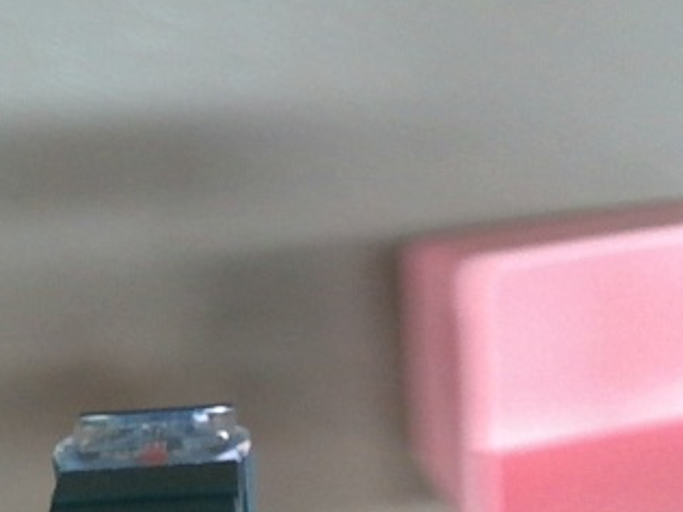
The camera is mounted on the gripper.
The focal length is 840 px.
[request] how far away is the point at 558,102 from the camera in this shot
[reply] 33.1cm
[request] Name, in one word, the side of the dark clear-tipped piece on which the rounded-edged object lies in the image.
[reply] Right
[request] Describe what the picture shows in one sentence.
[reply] A blurry close-up shows a pink, rounded-edged box-like object at the right and a dark piece with a clear tip at the bottom left, against a plain grey-brown surface.
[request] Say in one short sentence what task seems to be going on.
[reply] The gripper seems to be moving near an object on a plain surface, but the exact task isn't clear.
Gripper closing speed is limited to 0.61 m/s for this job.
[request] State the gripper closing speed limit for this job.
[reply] 0.61 m/s
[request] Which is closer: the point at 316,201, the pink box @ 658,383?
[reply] the point at 316,201
